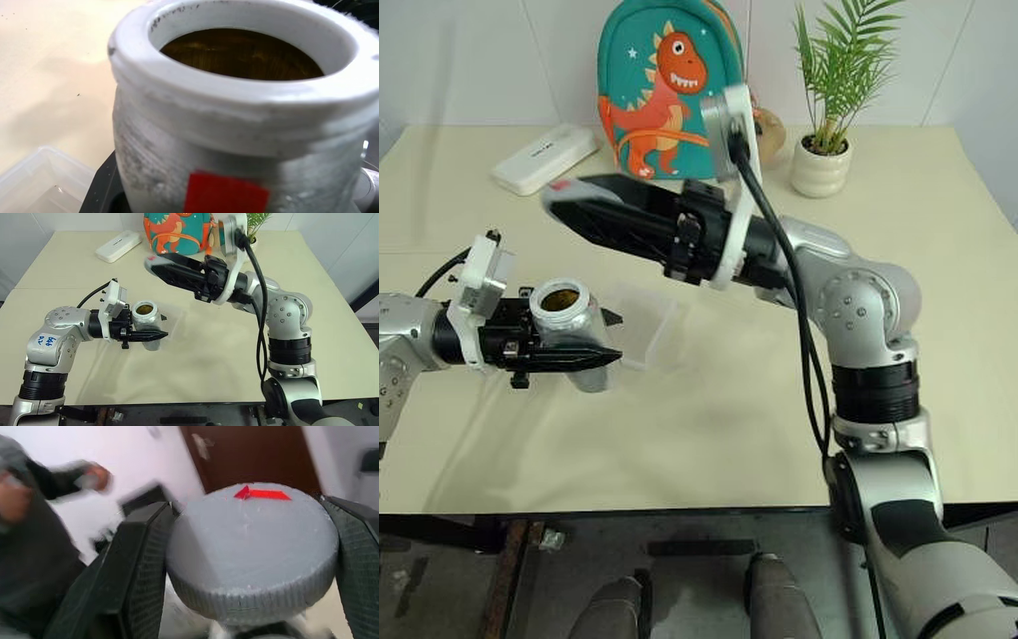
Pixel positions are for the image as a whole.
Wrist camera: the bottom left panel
Q: What's the z-distance of the round grey lid at column 252, row 545 from the camera in mm? Answer in a sentence.
A: Along the camera's viewing axis, the round grey lid at column 252, row 545 is 87 millimeters out.
Q: To pick up the round grey lid at column 252, row 545, how wide is it across in mm? Answer in a sentence.
A: The physical width of the round grey lid at column 252, row 545 comes out to 46 millimeters.
